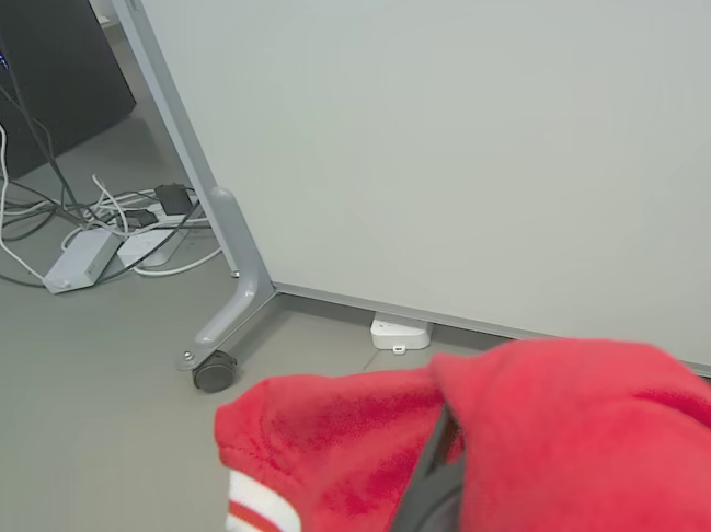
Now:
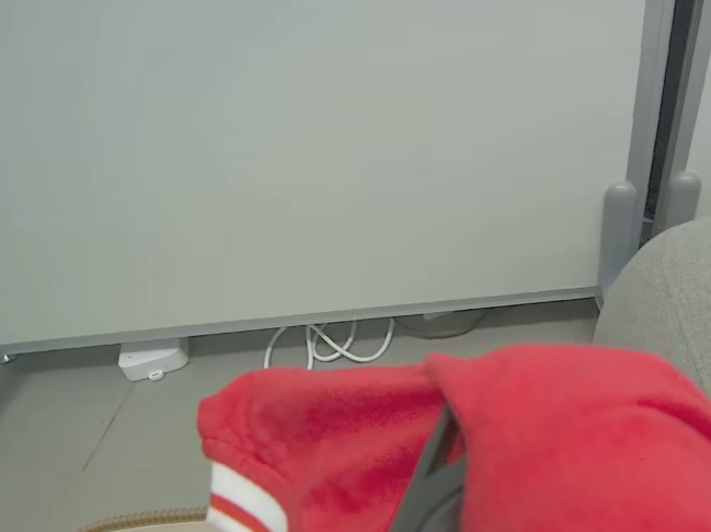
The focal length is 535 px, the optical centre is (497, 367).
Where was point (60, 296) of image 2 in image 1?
[345, 256]
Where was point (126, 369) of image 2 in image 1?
[376, 336]
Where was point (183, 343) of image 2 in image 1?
[428, 327]
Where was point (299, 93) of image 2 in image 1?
[656, 119]
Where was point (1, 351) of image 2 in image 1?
[277, 288]
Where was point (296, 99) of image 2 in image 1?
[649, 124]
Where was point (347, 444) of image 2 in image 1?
moved
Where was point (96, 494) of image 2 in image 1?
hidden
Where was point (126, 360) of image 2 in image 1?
[378, 328]
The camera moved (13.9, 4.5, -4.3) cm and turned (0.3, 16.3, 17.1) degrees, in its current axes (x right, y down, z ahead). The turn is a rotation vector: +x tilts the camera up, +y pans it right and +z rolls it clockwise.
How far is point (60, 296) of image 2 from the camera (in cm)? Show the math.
Same point in image 1: (345, 256)
Lens distortion: too large to triangulate
Estimated depth ~ 72.0 cm
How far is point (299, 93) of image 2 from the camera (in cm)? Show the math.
Same point in image 1: (656, 119)
Lens distortion: small
Without the rotation = (656, 119) rotated by (-0.3, -16.3, -17.1) degrees = (425, 115)
Shift in x = 425 - 299 = 126 px
Pixels from centre = 425 - 497 = -72 px
Depth = (focal length * move right - pixels from centre * move ahead) / shift = (535 * 13.9 - (-72) * (-4.3)) / 126 = (7436.5 - 309.6) / 126 = 7126.9 / 126 = 56.6 cm
